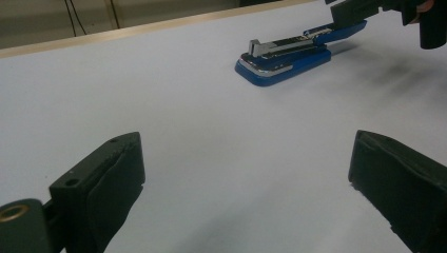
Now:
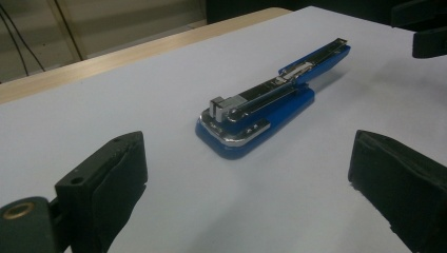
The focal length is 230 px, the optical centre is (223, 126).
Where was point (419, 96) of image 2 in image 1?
[422, 65]
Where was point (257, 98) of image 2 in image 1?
[285, 46]
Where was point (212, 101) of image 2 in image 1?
[251, 41]
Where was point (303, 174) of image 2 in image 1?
[313, 99]
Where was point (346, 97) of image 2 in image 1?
[357, 60]
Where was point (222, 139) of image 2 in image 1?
[256, 70]
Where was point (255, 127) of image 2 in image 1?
[281, 65]
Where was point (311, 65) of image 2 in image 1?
[330, 30]
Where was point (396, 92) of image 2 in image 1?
[403, 60]
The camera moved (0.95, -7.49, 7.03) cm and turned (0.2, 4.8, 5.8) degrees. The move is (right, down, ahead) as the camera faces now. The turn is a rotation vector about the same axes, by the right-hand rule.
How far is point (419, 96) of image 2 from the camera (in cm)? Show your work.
In image 1: (422, 65)
Lens distortion: small
With the camera's turn undone = (422, 65) rotated by (-0.2, -4.8, -5.8) degrees = (384, 52)
Parallax in y = 52 - 96 = -44 px
Pixels from centre = 52 - 126 = -74 px
Depth = (focal length × move down - pixels from centre × move ahead) / parallax = (230 × (-7.49) - (-74) × 7.03) / (-44) = (-1722.7 - (-520.22)) / (-44) = -1202.48 / (-44) = 27.3 cm
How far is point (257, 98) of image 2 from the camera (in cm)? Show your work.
In image 1: (285, 46)
Lens distortion: small
With the camera's turn undone = (285, 46) rotated by (-0.2, -4.8, -5.8) degrees = (257, 43)
Parallax in y = 43 - 98 = -55 px
Pixels from centre = 43 - 126 = -83 px
Depth = (focal length × move down - pixels from centre × move ahead) / parallax = (230 × (-7.49) - (-83) × 7.03) / (-55) = (-1722.7 - (-583.49)) / (-55) = -1139.21 / (-55) = 20.7 cm
